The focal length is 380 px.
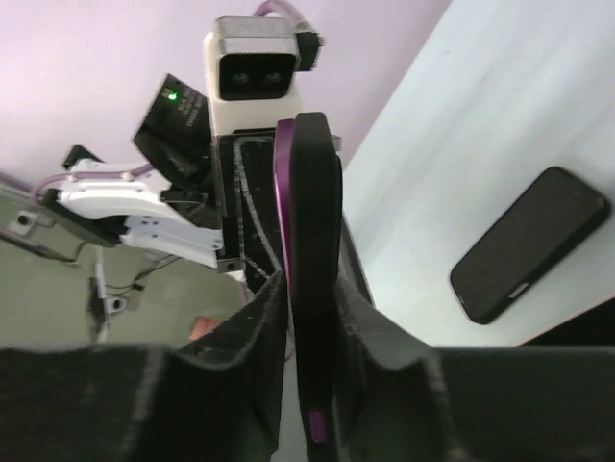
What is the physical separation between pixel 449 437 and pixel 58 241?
3.569 ft

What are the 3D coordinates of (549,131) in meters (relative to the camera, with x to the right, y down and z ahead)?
(0.233, -0.100, 0.364)

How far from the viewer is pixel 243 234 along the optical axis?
24.1 cm

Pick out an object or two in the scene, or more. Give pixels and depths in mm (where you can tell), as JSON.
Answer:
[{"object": "purple button", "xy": [319, 423], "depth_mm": 111}, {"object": "purple strip", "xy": [284, 173]}]

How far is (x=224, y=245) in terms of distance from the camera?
26.0 cm

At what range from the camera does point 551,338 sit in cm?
27.9

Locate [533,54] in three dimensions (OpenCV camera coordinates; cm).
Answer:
(25.3, -20.4, 42.3)

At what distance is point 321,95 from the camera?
76.7 centimetres

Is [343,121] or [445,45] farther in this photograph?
[343,121]

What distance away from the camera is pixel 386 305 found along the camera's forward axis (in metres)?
0.501

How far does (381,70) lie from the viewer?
0.748 metres

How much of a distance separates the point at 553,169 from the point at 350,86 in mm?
511

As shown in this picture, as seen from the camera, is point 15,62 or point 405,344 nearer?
point 405,344

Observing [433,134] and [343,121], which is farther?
[343,121]

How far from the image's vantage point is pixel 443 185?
0.484 m

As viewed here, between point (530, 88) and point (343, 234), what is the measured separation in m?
0.382

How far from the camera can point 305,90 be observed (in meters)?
0.760

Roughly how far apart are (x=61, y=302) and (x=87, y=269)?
0.410 feet
